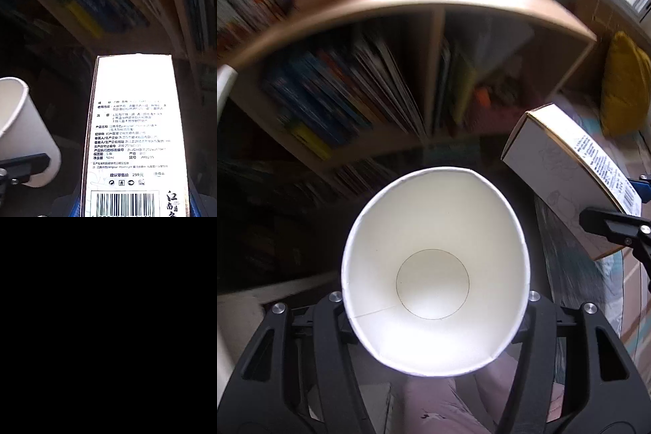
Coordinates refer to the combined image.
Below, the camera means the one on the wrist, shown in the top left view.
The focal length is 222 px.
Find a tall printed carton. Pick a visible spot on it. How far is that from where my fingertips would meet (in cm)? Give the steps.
Where the fingertips would meet: pixel (136, 184), depth ≈ 12.9 cm
Tall printed carton: pixel (135, 149), depth ≈ 9.7 cm
Ahead = object depth - fingertip depth = 9.7 - 12.9 = -3.2 cm
Right of the fingertips ≈ -0.1 cm
Down from the fingertips ≈ -2.5 cm
Total distance = sqrt(ahead^2 + right^2 + down^2) = sqrt((-3.2)^2 + (-0.1)^2 + (-2.5)^2) = 4.1 cm
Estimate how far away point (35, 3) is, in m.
0.50
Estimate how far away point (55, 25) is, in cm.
53.6
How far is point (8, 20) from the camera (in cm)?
52.7
